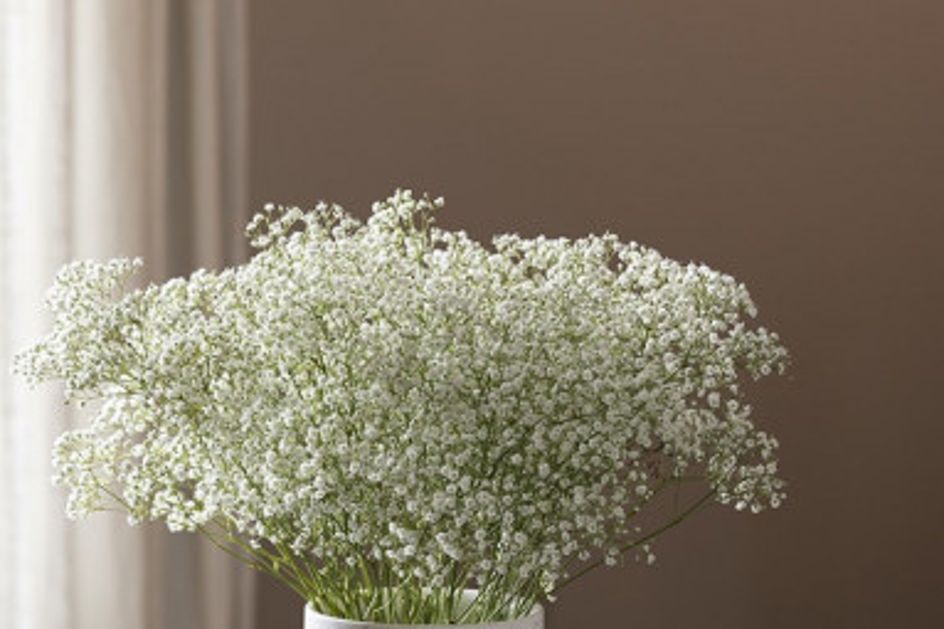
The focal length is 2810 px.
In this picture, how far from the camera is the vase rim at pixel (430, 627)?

5.7 feet.

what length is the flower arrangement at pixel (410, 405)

1.5 feet.

